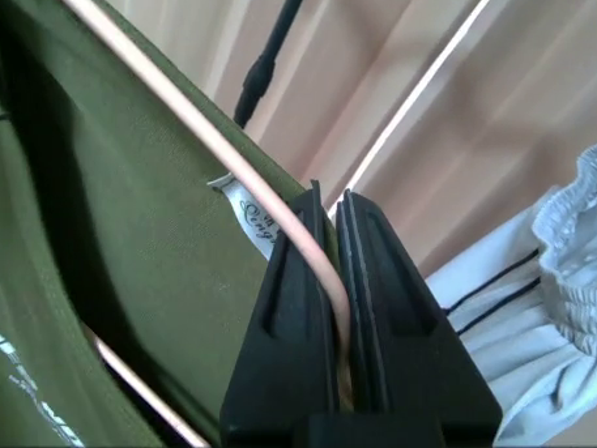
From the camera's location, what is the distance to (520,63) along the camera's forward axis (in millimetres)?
563

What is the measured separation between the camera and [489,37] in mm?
566

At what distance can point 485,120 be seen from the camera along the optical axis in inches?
24.55

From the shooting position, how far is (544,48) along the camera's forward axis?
54.2 cm

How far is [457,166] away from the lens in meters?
0.676

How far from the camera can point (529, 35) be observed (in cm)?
54.1

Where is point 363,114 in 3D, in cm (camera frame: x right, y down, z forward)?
(11.7, -19.7, 76.2)

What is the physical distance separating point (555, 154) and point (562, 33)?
16.1 centimetres

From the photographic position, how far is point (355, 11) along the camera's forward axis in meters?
0.638

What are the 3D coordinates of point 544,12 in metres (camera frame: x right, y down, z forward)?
(0.304, -0.262, 0.520)

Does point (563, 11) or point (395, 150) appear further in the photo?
point (395, 150)

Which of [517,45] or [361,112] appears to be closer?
[517,45]

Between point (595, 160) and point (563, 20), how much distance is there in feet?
0.785

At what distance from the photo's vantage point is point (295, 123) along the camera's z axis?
0.806 meters

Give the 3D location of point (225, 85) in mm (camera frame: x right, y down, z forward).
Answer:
(-155, -292, 896)

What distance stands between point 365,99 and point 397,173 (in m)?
0.139

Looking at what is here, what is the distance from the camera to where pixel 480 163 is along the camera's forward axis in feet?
2.149

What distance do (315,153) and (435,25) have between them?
1.004 feet

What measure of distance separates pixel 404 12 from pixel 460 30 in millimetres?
89

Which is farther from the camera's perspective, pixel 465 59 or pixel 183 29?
pixel 183 29

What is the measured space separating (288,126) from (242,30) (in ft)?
0.645
